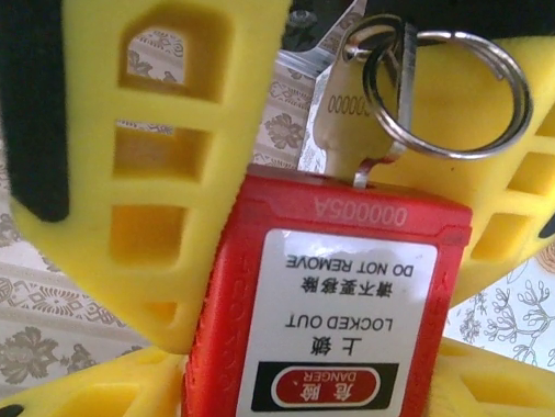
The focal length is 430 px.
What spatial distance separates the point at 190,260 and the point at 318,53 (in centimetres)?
76.6

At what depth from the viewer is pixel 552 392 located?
0.063 metres

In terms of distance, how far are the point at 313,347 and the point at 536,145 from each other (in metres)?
0.044

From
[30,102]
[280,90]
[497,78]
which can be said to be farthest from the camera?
[280,90]

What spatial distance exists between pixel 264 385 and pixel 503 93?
0.055 metres

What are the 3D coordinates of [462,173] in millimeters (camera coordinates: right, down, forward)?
(30, -6, 67)

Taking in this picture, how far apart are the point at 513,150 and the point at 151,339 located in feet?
0.199

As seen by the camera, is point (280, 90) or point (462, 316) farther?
point (280, 90)

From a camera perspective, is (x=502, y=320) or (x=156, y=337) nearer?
(x=156, y=337)

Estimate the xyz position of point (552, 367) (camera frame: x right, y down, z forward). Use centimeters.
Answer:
(15.7, 9.1, 23.9)

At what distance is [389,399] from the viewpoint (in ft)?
0.227

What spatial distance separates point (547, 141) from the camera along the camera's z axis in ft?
0.201

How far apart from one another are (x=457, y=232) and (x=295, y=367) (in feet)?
0.103

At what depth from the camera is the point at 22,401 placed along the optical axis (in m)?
0.068

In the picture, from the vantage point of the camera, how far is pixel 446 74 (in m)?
0.072

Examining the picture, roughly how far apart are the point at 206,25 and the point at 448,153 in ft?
0.131

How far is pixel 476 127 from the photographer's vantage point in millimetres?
66

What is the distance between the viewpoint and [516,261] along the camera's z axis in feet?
0.247

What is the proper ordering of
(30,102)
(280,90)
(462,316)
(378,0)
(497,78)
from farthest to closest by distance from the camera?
(280,90) → (462,316) → (378,0) → (497,78) → (30,102)

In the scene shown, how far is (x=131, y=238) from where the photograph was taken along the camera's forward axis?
58 millimetres

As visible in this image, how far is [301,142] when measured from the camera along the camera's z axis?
0.760 metres

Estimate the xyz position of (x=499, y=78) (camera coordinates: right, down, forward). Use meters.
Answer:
(0.033, -0.019, 0.061)

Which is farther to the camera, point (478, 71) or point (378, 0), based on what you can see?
point (378, 0)
